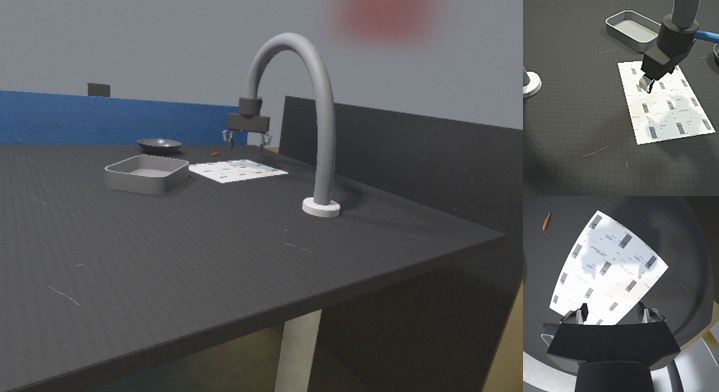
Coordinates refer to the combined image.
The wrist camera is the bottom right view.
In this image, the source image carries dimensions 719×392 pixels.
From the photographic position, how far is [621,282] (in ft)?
0.73

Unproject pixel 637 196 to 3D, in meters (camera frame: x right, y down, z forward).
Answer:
(0.043, -0.211, 0.122)

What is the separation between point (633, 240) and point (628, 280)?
9.1cm

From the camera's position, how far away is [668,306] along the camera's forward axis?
0.28 m

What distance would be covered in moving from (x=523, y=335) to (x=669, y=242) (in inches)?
32.31

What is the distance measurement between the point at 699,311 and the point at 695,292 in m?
0.14

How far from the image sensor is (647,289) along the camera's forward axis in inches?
9.47

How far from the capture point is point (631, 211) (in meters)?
0.14

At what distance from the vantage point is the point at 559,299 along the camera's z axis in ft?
0.73

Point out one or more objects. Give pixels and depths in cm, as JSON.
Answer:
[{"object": "plug", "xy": [546, 222], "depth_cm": 11.5}]

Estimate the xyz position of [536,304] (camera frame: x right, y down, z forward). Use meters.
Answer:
(-0.280, 0.037, 0.222)

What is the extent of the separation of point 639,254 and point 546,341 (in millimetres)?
456

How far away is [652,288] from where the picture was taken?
0.24 metres

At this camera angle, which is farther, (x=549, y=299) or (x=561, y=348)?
(x=549, y=299)

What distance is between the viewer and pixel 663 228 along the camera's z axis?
16.5 cm

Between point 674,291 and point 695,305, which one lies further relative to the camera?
point 695,305

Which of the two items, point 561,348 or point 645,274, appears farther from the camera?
point 645,274

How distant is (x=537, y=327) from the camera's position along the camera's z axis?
0.28 metres
